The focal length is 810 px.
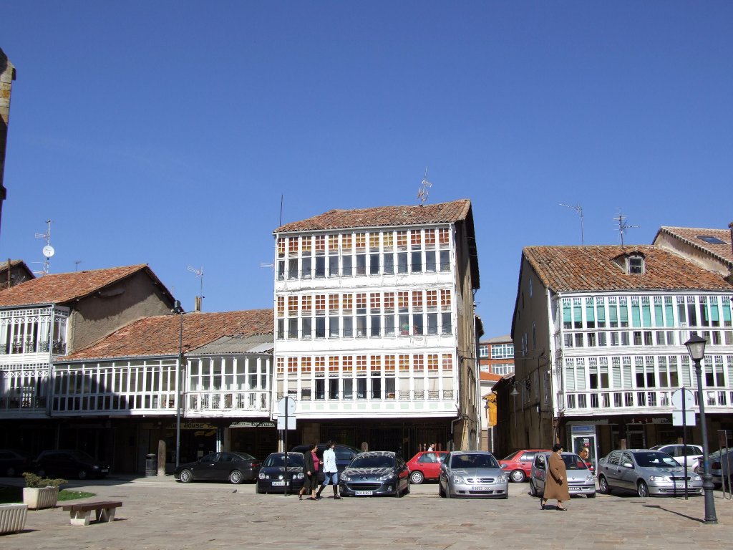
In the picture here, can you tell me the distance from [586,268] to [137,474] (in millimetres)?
27459

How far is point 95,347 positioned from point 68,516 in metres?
29.3

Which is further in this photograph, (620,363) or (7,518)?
(620,363)

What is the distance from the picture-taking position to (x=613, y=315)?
4056 cm

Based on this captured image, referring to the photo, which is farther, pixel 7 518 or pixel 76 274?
pixel 76 274

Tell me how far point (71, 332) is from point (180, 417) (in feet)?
31.3

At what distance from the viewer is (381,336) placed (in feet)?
134

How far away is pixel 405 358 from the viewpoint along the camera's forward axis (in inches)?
1588

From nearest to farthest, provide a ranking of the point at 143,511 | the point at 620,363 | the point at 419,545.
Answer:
1. the point at 419,545
2. the point at 143,511
3. the point at 620,363

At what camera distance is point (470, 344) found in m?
51.2

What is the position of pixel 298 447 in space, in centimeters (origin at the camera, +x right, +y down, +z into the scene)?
(-320, 809, 3772)

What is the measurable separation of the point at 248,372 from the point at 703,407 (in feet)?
94.4

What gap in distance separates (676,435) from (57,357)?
34.0 meters

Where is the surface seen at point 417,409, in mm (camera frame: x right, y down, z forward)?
(2542, 6666, 40031)

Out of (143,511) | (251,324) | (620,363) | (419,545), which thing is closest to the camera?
(419,545)

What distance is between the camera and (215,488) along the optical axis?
107 feet

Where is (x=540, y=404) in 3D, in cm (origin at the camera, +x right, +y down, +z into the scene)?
(975, 727, 4509)

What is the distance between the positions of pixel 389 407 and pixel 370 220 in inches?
391

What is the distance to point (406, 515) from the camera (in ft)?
62.2

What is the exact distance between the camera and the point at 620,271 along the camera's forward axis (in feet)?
143

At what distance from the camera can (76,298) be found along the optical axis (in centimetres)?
4747

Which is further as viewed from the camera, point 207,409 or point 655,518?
point 207,409

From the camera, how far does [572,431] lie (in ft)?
132
